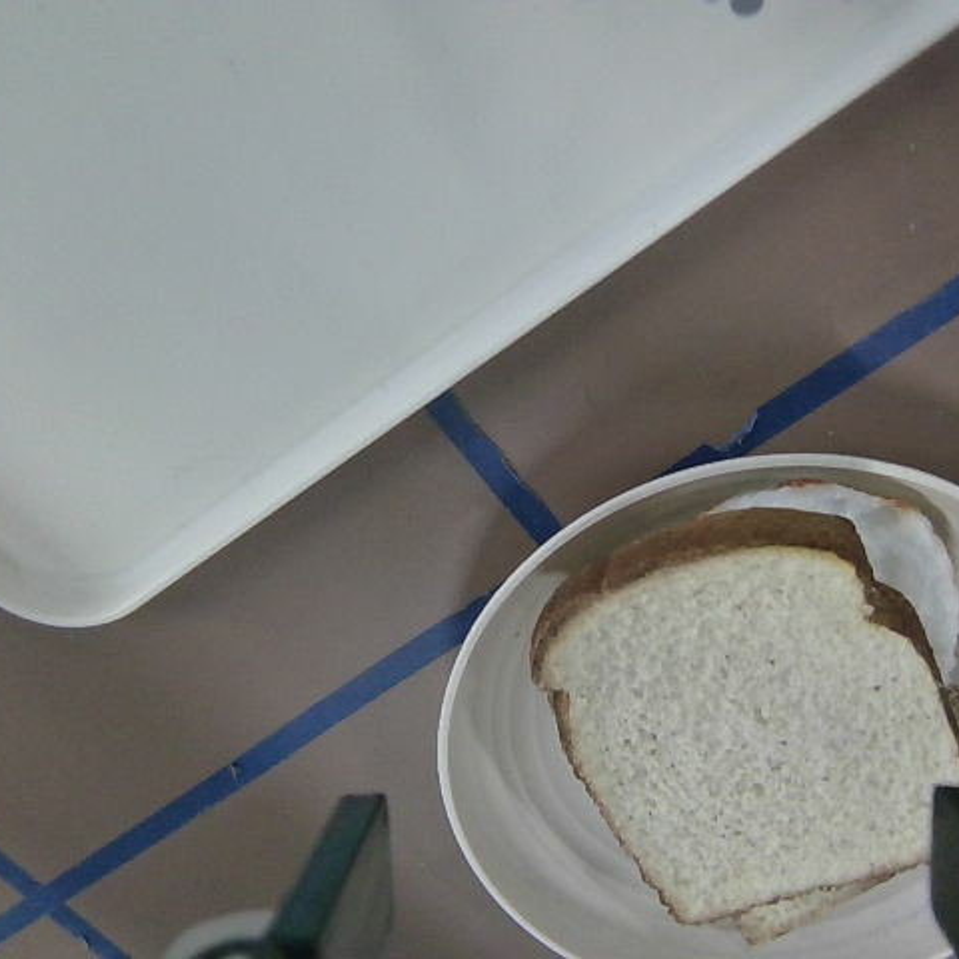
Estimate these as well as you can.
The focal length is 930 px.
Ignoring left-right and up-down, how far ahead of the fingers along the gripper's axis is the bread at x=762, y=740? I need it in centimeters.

approx. 8.8 centimeters

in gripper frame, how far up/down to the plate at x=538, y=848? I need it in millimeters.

80 millimeters down

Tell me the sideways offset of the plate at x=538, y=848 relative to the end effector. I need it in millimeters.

28 millimeters to the left

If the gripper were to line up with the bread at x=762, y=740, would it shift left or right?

right

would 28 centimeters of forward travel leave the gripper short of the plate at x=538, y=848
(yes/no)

no

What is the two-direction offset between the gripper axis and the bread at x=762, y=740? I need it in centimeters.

3.5 centimeters to the right; 2.2 centimeters down

